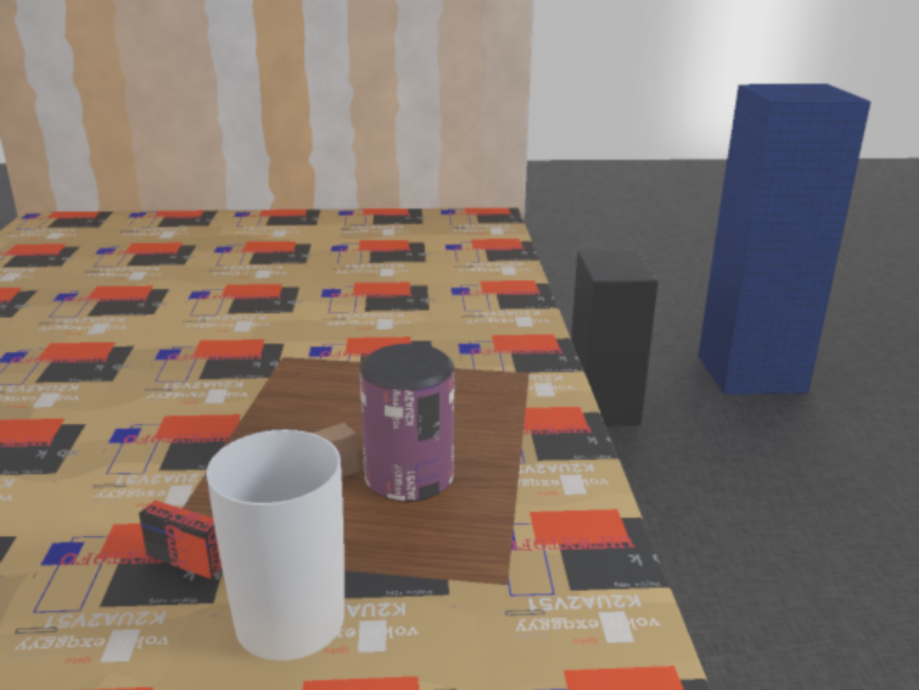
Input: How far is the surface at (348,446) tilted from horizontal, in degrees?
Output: 89
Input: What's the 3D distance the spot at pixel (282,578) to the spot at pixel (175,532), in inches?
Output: 5.2
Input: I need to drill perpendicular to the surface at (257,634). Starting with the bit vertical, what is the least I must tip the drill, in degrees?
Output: 87
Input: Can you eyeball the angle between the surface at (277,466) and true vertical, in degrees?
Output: 1
